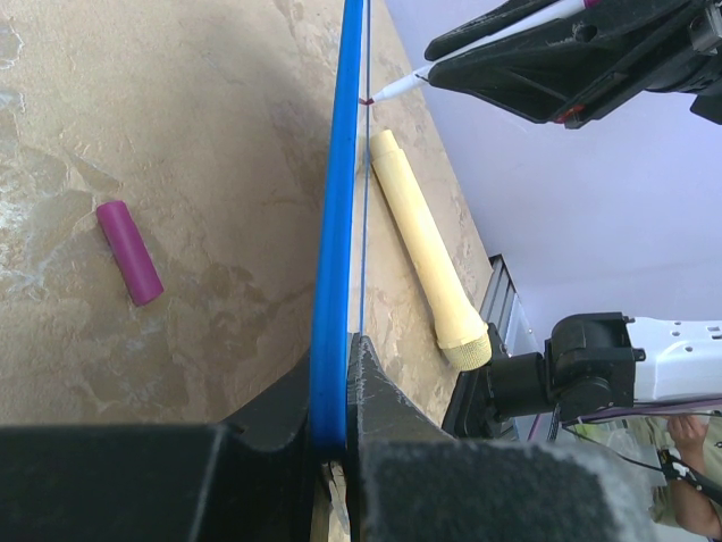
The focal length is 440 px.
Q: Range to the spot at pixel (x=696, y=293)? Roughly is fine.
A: That's 637 mm.
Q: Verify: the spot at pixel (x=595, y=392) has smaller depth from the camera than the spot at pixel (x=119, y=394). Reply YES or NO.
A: NO
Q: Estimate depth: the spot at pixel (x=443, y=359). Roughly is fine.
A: Looks like 432 mm.
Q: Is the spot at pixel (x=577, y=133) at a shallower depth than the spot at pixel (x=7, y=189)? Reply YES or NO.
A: NO
